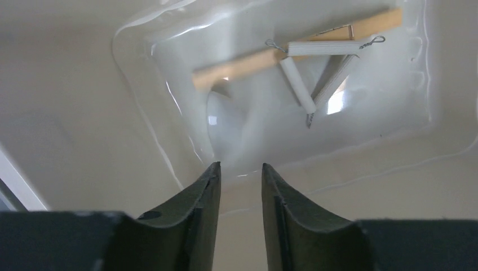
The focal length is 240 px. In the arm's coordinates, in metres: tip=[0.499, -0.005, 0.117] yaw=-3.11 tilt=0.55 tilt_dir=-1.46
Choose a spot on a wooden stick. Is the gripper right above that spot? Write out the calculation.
Wooden stick: at (253, 63)
Spot straight below the gripper: (246, 122)
Offset right in the image ≈ 0.006 m
Offset up in the image ≈ 0.056 m
Image right, in the arm's axes = (cos(yaw), sin(yaw)) = (cos(-3.11), sin(-3.11)) = (-1.000, -0.032)
Image up, in the arm's axes = (-sin(yaw), cos(yaw)) = (0.032, -1.000)
Move = offset right · image right + offset up · image up = 0.006 · (-1.000, -0.032) + 0.056 · (0.032, -1.000) = (-0.004, -0.056) m
Goal = tip + move = (0.499, -0.005) + (-0.004, -0.056) = (0.495, -0.061) m
Distance to move = √((-0.004)² + (-0.056)²) = 0.056 m
Lined up (within 0.02 m)? 0.056 ≥ 0.02, so no
